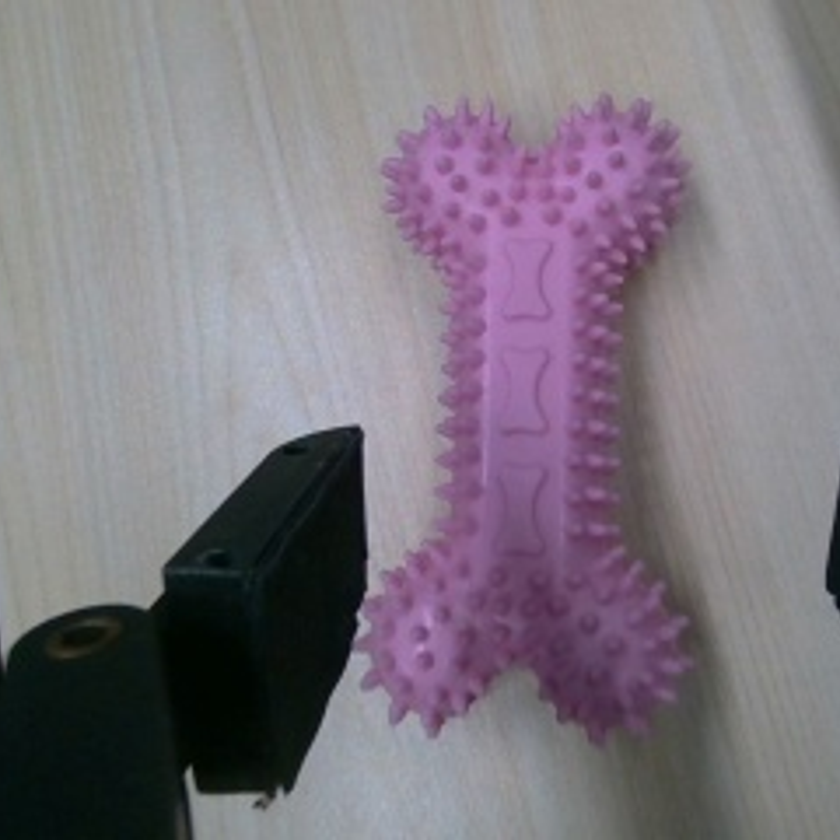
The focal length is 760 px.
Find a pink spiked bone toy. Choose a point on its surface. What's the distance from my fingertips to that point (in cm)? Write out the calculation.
Where the fingertips would meet: at (584, 464), depth ~ 11.2 cm
Pink spiked bone toy: at (537, 222), depth ~ 14.1 cm
Ahead = object depth - fingertip depth = 14.1 - 11.2 = 2.9 cm
Right of the fingertips ~ -0.6 cm
Down from the fingertips ~ -4.3 cm
Total distance = sqrt(ahead**2 + right**2 + down**2) = sqrt(2.9**2 + (-0.6)**2 + (-4.3)**2) = 5.2 cm
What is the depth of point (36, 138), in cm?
18.6
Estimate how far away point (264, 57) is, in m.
0.183
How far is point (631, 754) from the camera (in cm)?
14.9
